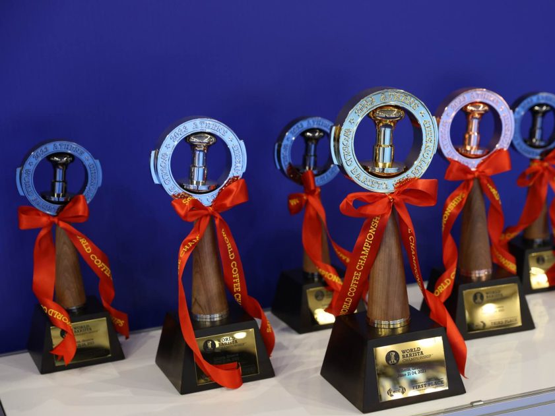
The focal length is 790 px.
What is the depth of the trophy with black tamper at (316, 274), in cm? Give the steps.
Edges: (312, 116), (310, 331)
Real span ≈ 38.2 cm
Span in pixels = √((312 − 310)² + (331 − 116)²) = 215 px
Distance from the camera = focal length × real span ÷ span in pixels = 790 × 38.2 ÷ 215 = 140.4 cm
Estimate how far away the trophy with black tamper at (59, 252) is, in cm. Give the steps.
Edges: (63, 140), (81, 367)
Real span ≈ 36.2 cm
Span in pixels = √((81 − 63)² + (367 − 140)²) = 228 px
Distance from the camera = focal length × real span ÷ span in pixels = 790 × 36.2 ÷ 228 = 125.4 cm
